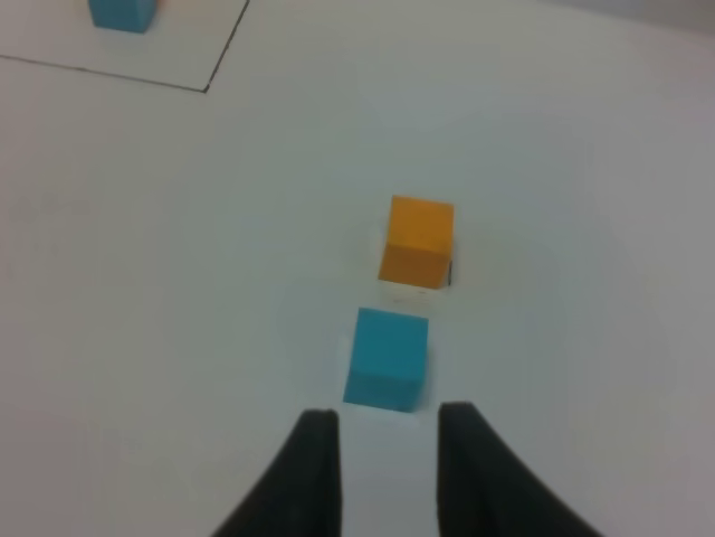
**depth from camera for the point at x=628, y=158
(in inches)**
about 21.0 inches

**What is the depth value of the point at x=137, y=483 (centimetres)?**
about 10.0 centimetres

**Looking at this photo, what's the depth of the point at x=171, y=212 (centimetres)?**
about 44.7 centimetres

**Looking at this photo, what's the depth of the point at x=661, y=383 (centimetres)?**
about 41.4 centimetres

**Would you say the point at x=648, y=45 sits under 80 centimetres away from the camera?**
yep

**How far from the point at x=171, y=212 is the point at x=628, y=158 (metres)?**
about 0.347 metres

